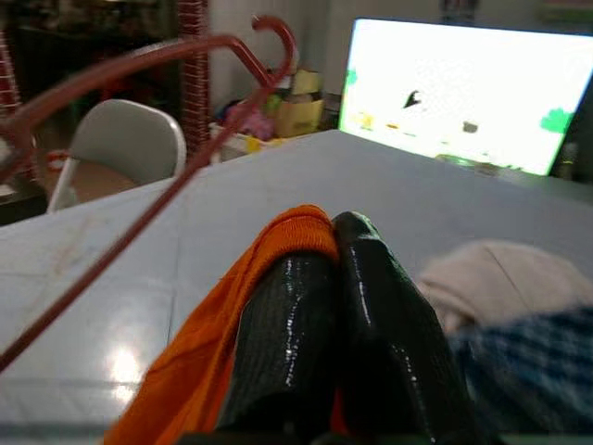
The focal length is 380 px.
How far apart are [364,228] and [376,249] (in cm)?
1.1

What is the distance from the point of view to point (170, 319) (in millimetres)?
293

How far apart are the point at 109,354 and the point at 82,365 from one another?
0.056 ft

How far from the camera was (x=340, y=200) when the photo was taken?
0.52m

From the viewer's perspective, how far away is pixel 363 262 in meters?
0.07

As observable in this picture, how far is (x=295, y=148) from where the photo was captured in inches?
29.92

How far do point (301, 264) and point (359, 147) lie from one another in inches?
31.19

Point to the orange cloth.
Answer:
[195,372]

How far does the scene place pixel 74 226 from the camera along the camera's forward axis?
39.7cm

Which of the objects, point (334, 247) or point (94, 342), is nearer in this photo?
point (334, 247)

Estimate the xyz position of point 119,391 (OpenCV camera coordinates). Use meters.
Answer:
(-0.110, 0.108, 0.233)

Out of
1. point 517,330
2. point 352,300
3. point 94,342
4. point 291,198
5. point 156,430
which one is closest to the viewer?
point 352,300

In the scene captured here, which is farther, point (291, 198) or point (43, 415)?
point (291, 198)

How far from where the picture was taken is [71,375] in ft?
0.78

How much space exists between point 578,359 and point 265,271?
199mm

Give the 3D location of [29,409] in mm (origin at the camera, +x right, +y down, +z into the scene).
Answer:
(-156, 111, 219)

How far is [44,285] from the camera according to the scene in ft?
1.02

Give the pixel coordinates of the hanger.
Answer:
(140, 60)

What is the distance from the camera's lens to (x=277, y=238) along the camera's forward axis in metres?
0.07
